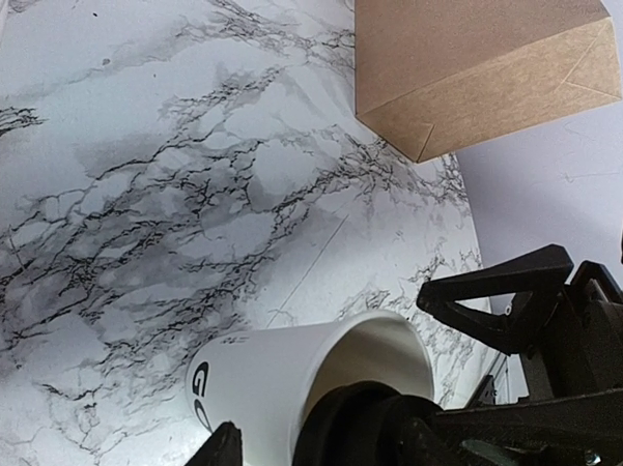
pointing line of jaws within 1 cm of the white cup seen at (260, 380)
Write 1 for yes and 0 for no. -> 0
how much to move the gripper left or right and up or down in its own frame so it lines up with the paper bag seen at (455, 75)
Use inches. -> 4.6 in right and 4.7 in up
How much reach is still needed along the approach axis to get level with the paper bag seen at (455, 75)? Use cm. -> 23.7 cm
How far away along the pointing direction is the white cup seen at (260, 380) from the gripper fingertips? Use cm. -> 2.4 cm
